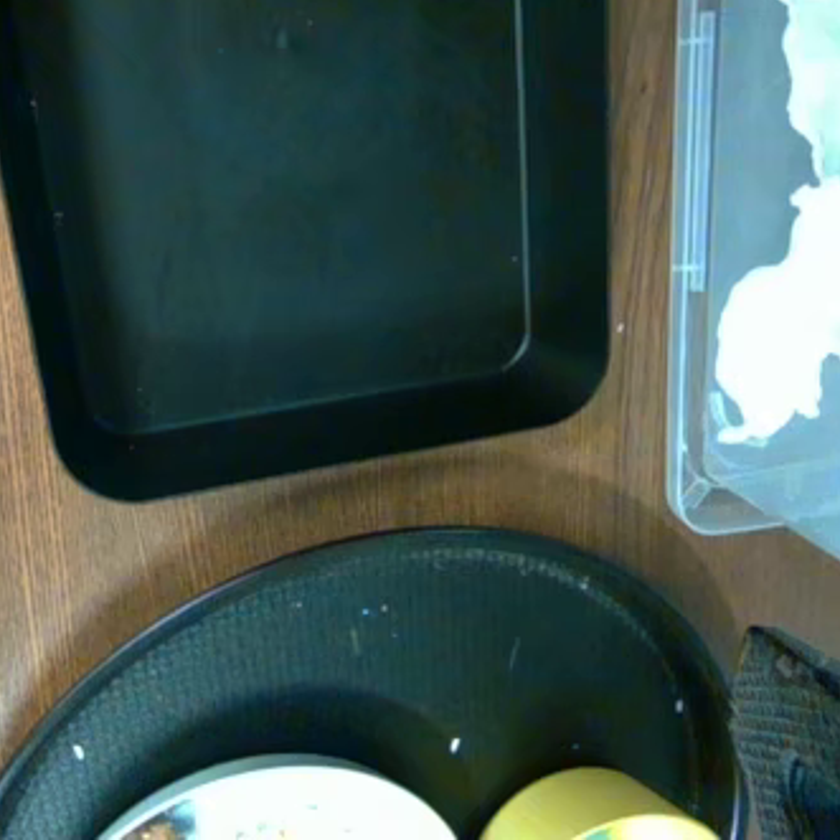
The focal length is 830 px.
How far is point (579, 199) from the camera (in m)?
0.298
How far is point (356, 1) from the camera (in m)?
0.277
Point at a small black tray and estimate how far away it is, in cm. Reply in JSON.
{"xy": [300, 102], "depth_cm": 28.0}
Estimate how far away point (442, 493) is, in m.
0.333
